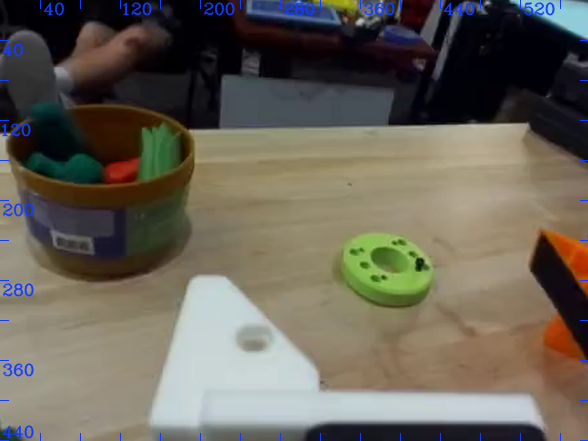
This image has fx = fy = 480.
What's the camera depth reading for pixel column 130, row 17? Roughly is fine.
1847 millimetres

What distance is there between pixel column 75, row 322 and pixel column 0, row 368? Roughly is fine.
56 millimetres

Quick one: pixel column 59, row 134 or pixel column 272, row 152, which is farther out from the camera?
Pixel column 272, row 152

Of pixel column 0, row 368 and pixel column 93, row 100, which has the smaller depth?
Pixel column 0, row 368

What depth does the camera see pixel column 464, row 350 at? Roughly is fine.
401 millimetres

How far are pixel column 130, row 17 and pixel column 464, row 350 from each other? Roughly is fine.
1855 millimetres

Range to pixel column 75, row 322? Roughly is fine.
370 millimetres

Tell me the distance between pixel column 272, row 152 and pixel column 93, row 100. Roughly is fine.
1152 millimetres

